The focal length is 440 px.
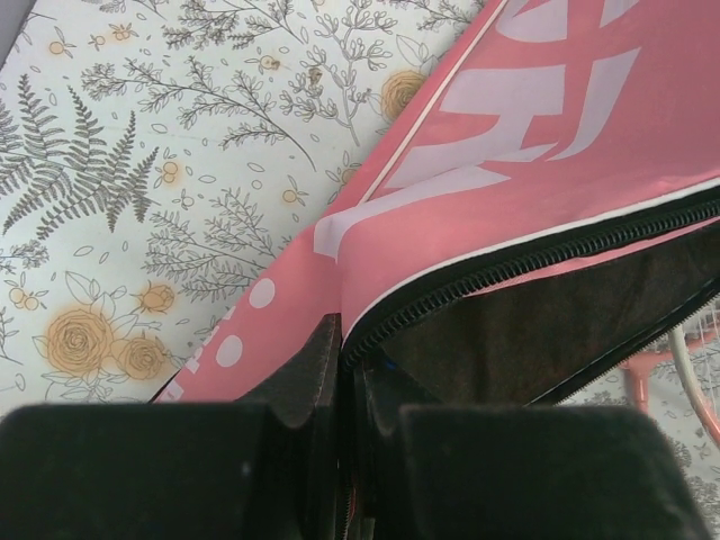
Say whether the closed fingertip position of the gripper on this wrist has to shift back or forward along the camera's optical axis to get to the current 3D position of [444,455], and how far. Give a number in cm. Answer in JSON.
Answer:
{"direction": "back", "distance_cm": 11.1}

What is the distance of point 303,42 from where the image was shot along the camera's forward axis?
290 millimetres

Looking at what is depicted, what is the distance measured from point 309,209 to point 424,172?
7.7 centimetres

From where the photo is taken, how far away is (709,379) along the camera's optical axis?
0.30m

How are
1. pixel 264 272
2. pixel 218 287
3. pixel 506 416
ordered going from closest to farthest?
pixel 506 416
pixel 264 272
pixel 218 287

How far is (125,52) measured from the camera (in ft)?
0.93

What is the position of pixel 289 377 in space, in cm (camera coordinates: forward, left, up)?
(9.3, 1.3, -2.2)

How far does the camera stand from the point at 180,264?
0.28 m

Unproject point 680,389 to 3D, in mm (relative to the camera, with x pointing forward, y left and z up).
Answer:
(299, -226, -79)

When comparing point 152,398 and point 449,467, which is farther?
point 152,398

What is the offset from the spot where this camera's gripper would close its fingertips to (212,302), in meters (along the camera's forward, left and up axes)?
(0.133, 0.088, 0.000)

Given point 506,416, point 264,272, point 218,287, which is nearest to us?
point 506,416

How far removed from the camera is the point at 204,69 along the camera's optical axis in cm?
28.6

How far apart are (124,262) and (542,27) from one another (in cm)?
30.2

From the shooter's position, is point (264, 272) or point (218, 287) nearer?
point (264, 272)

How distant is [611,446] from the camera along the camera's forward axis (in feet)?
0.10

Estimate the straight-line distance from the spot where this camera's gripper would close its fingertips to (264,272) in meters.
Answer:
0.12

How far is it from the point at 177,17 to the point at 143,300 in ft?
0.61

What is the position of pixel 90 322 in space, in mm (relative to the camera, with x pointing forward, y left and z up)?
(278, 166, -31)

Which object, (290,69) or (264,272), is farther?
(290,69)

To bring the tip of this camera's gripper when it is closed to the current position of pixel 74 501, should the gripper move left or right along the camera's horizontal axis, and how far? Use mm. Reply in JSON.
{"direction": "left", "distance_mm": 17}

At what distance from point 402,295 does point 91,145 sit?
0.872 feet

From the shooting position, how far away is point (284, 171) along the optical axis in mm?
287

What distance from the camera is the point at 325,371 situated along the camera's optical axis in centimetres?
9.4

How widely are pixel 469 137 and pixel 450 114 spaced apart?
0.02 metres

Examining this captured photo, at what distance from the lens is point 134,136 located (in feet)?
0.93

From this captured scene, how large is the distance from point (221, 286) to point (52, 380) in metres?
0.12
